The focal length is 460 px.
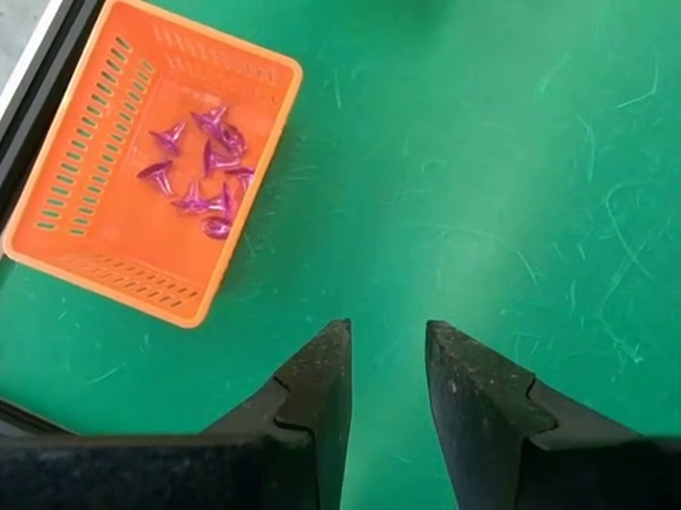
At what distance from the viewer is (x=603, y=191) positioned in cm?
29.9

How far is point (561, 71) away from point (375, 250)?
17.3cm

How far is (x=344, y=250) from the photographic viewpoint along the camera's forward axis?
0.976ft

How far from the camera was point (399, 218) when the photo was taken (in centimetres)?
29.8

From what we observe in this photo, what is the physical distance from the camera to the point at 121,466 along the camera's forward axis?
35 mm

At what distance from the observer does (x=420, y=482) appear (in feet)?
0.949

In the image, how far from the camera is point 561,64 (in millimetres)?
304

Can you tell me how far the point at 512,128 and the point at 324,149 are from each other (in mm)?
125

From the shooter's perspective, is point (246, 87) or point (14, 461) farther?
point (246, 87)

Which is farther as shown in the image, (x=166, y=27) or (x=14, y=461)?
(x=166, y=27)

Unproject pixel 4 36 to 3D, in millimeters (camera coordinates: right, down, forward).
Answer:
(-824, -539, 1139)

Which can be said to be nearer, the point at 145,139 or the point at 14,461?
the point at 14,461

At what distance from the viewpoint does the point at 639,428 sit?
0.291 metres

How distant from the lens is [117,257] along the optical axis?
0.289 meters

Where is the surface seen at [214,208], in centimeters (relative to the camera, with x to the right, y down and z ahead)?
(-7.9, -2.9, 29.3)

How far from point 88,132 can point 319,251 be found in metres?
0.151

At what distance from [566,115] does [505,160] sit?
0.170 feet

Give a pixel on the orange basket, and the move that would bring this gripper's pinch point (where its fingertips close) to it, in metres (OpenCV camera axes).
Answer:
(75, 241), offset (-0.173, -0.028, 0.172)
